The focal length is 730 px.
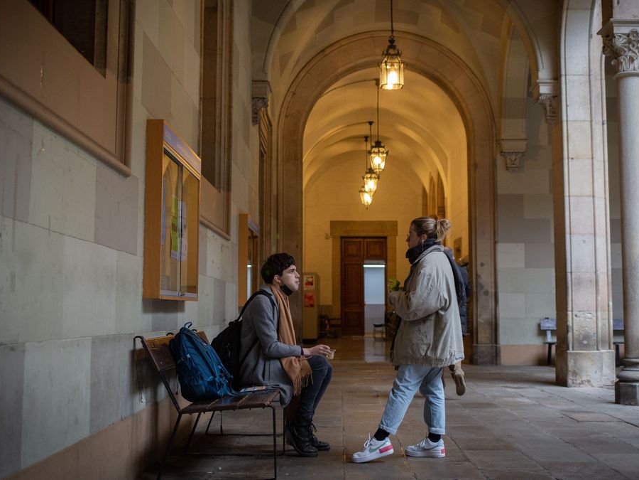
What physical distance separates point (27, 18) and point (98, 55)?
3.43 feet

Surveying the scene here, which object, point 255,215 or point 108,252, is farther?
point 255,215

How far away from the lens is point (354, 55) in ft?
47.5

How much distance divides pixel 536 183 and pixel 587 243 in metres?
4.35

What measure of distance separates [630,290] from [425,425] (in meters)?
2.87

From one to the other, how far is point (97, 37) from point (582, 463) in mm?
3756

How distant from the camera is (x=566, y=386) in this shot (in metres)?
9.06

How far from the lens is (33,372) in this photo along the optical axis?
276cm

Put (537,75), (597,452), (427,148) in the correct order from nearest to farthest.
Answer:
1. (597,452)
2. (537,75)
3. (427,148)

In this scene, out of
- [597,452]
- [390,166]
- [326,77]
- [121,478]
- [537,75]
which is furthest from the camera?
[390,166]

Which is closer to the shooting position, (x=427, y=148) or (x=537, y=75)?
(x=537, y=75)

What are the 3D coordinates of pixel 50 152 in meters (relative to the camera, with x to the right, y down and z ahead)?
(-1.07, -0.35, 2.96)

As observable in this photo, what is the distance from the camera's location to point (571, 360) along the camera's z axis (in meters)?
9.01

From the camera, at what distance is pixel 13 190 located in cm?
261

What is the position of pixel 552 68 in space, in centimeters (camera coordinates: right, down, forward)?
(325, -239, 1006)

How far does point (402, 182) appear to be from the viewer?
89.5 feet

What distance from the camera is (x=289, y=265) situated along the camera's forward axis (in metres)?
5.01

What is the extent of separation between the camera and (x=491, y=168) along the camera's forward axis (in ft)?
44.1

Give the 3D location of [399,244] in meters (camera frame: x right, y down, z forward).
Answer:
(2.96, 0.16, 27.00)

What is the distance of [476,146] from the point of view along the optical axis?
13645 millimetres

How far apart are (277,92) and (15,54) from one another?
11.2m

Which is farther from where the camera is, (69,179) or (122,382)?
(122,382)

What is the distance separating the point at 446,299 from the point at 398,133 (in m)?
19.0
